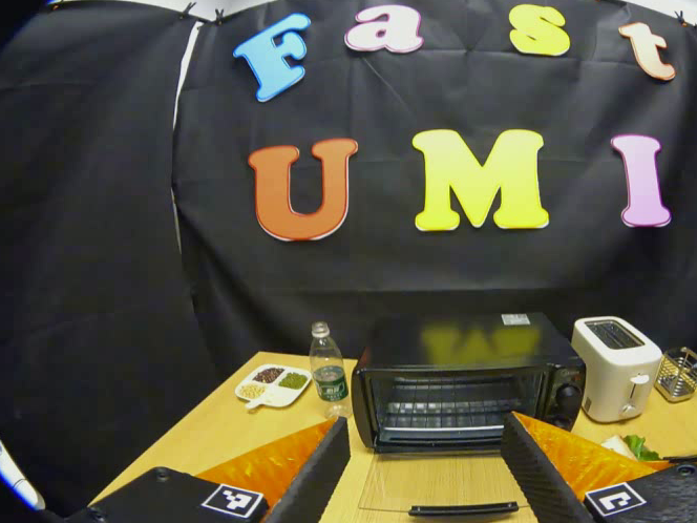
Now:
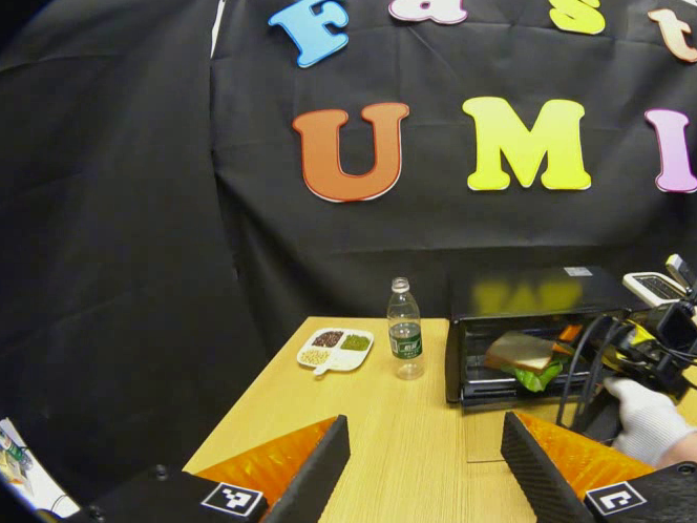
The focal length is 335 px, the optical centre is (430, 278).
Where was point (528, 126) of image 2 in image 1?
[481, 160]
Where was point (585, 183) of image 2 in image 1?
[542, 221]
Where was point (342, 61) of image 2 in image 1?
[298, 95]
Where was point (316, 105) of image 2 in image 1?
[270, 141]
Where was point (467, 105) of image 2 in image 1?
[417, 139]
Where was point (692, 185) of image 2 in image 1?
[663, 218]
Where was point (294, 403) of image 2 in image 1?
[226, 433]
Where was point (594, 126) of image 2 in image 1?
[554, 157]
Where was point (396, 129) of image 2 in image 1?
[344, 166]
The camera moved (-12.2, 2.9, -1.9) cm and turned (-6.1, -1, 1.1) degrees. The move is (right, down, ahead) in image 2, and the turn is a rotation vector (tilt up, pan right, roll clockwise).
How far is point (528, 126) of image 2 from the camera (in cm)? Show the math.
Match in image 1: (481, 160)
Lens distortion: too large to triangulate
Depth by eye ≈ 77.8 cm
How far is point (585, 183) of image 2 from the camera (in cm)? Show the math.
Match in image 1: (542, 221)
Lens distortion: too large to triangulate
Depth by eye ≈ 81.4 cm
